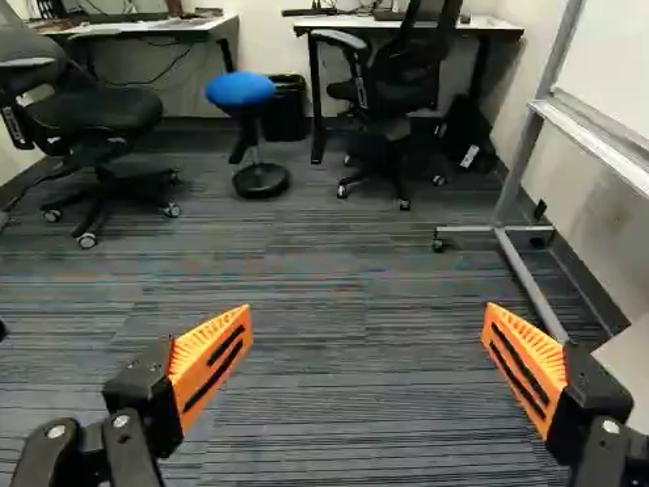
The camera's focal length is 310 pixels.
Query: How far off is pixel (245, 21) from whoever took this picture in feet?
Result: approx. 7.1ft
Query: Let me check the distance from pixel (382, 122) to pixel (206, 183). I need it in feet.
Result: approx. 3.7ft
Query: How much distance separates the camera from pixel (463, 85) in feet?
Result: approx. 7.2ft
